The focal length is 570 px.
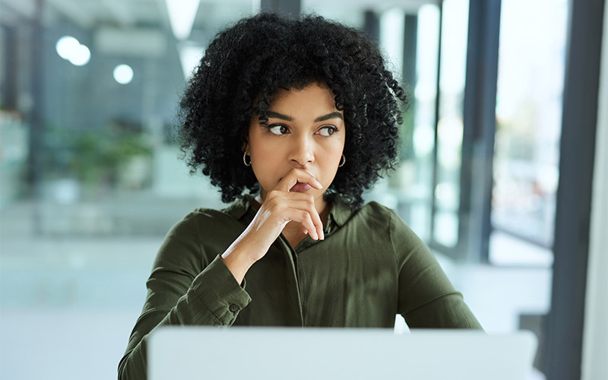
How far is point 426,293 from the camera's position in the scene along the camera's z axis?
1220 mm

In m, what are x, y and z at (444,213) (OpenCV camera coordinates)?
(0.83, 0.14, 3.35)

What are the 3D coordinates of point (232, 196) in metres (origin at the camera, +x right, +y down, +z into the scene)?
(-0.18, 0.02, 1.42)

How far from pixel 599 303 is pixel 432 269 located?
1.74m

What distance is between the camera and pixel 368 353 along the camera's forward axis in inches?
26.3

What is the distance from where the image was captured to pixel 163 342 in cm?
65

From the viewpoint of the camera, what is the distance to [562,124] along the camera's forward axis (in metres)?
2.65

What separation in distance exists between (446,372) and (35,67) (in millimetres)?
2999

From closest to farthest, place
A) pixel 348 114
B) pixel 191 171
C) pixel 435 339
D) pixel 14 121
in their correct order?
1. pixel 435 339
2. pixel 348 114
3. pixel 191 171
4. pixel 14 121

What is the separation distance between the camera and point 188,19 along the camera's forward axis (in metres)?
3.16

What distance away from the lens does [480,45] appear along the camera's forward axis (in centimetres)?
319

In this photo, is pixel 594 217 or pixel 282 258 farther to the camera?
pixel 594 217

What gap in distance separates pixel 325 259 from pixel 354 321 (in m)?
0.15

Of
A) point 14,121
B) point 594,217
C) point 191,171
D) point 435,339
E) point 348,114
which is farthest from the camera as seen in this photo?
point 14,121

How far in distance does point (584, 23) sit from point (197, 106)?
6.79 feet

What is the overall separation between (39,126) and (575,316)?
9.62 ft

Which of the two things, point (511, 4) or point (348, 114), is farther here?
point (511, 4)

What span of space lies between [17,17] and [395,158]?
2.48 m

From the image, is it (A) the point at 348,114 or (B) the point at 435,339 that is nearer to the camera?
(B) the point at 435,339

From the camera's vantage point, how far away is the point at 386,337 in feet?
2.21

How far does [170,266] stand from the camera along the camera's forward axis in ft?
4.00

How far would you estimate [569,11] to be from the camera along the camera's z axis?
2.66 metres

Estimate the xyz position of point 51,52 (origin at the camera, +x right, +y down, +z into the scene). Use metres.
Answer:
(-1.36, -0.74, 3.07)
